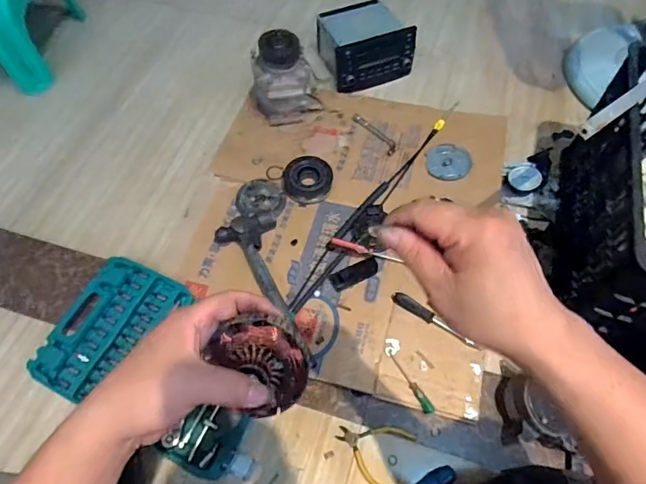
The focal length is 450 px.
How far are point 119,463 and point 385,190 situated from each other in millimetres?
773

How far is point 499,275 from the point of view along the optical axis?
10.31 inches

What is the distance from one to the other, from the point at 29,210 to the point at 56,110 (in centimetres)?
34.4

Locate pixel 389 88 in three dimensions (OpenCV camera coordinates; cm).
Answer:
(17.8, -41.1, 120.9)

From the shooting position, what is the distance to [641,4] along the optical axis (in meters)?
1.310

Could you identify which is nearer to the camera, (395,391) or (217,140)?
(395,391)

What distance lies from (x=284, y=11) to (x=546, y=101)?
784 mm

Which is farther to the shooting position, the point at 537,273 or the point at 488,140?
the point at 488,140

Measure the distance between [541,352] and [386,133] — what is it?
86.9 cm

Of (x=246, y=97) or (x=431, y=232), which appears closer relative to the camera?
(x=431, y=232)

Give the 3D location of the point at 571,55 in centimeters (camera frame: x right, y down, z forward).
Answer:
(65.5, -49.1, 118.5)

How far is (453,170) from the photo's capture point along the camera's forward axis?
100.1 centimetres

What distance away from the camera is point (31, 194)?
103.0cm

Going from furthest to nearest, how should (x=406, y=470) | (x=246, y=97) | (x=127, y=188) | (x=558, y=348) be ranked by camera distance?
(x=246, y=97), (x=127, y=188), (x=406, y=470), (x=558, y=348)

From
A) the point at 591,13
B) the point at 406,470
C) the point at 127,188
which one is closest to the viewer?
the point at 406,470

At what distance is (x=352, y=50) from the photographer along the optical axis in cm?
108.0

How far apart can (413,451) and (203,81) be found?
1.027 m

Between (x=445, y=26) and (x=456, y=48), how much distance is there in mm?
141

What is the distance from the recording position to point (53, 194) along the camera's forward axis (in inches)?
40.60

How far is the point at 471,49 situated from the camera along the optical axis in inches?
48.52

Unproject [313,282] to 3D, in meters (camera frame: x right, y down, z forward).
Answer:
(-0.019, 0.077, 0.868)

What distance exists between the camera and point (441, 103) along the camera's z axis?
116.2 centimetres

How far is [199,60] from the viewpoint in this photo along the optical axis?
4.184 ft
